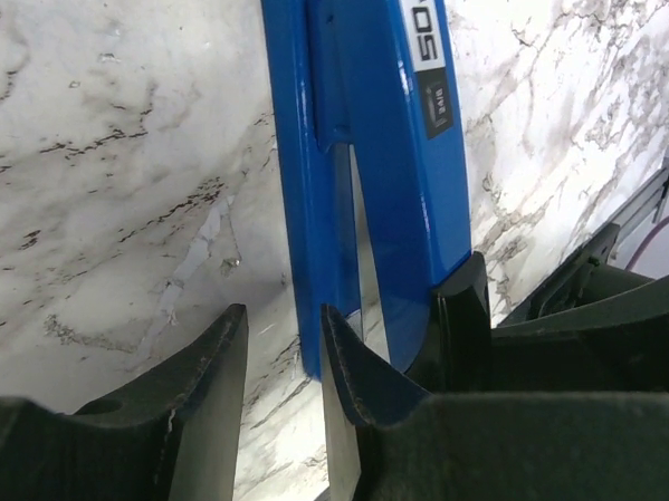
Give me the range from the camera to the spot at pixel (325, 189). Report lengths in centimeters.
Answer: 14.7
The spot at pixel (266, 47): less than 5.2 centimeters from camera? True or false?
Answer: False.
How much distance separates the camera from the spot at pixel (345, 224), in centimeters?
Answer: 15.8
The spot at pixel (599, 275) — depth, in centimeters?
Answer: 44.8
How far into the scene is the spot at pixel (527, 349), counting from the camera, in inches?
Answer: 6.1
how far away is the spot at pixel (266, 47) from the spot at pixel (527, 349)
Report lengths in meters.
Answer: 0.118
